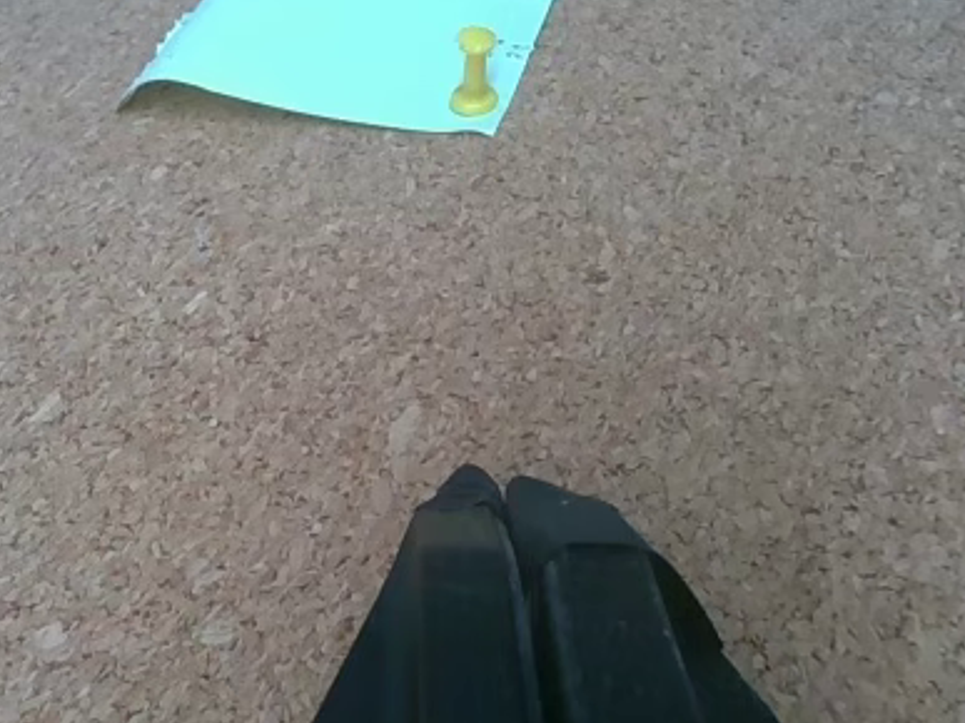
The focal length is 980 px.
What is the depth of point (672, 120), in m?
0.15
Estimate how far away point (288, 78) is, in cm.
17.5
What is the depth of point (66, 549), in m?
0.11
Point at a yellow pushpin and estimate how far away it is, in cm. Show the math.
Position in the image: (475, 76)
Endpoints: (473, 26), (473, 115)
Size in pixels = 115 - 26 = 89 px
True size ≈ 1.4 cm
Depth = focal length × true size / size in pixels = 980 × 1.4 / 89 = 15.4 cm
